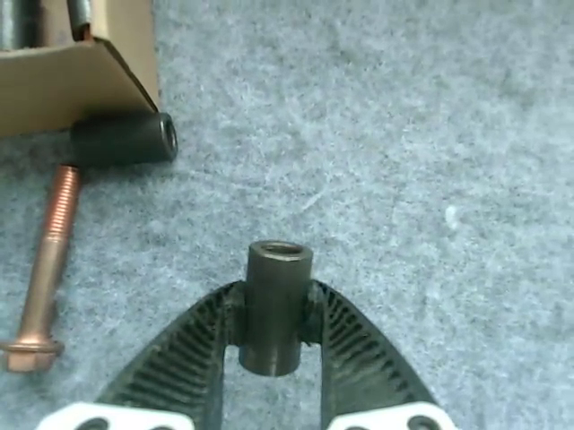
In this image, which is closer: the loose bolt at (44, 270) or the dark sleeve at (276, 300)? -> the dark sleeve
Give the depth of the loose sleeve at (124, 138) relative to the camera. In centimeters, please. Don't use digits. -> fifteen centimetres
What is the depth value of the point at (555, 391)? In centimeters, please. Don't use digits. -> fifteen centimetres
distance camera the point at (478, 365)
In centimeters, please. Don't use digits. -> fifteen centimetres
